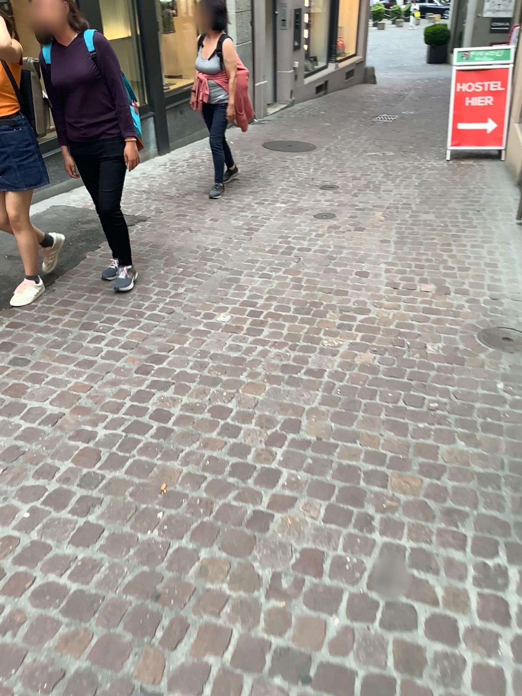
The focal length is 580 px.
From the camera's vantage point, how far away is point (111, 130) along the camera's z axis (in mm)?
3246

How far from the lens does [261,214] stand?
16.2ft

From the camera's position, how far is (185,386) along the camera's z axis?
2676 millimetres

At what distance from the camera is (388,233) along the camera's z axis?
450 cm

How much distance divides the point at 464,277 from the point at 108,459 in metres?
2.60

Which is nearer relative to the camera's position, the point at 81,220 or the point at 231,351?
the point at 231,351

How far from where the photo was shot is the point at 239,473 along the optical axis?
84.6 inches

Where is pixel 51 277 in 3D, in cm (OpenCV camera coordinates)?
(-136, -41, 378)

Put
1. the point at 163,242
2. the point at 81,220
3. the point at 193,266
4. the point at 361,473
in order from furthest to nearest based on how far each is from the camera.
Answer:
the point at 81,220
the point at 163,242
the point at 193,266
the point at 361,473

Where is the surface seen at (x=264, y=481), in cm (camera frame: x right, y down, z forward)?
(1, 51, 211)

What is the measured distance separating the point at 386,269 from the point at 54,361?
87.1 inches

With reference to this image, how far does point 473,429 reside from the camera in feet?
7.66

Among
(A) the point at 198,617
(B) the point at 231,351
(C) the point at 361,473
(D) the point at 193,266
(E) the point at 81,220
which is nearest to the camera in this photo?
(A) the point at 198,617

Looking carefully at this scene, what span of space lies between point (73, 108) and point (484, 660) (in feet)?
10.3

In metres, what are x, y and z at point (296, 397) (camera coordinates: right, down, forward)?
(0.16, 0.25, 2.58)

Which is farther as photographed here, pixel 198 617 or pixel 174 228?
pixel 174 228

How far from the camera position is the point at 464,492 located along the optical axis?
203 cm

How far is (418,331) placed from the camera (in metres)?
3.11

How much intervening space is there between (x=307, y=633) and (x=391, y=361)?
5.04 ft

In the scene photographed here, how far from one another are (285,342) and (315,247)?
146 centimetres

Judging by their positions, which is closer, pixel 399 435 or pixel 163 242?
pixel 399 435

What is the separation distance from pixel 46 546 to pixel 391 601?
1.08 meters

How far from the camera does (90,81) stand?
3.11 m
